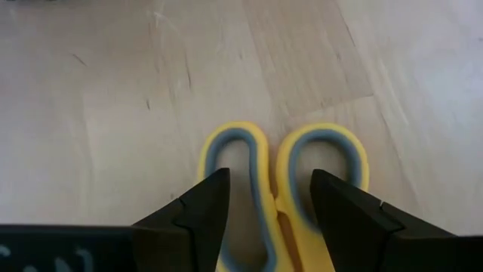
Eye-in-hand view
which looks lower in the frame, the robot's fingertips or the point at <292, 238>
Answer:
the point at <292, 238>
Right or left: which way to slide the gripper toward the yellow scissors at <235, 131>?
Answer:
left
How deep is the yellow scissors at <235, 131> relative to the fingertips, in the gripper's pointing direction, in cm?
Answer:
0.6 cm
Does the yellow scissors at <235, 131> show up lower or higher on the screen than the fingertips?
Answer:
higher
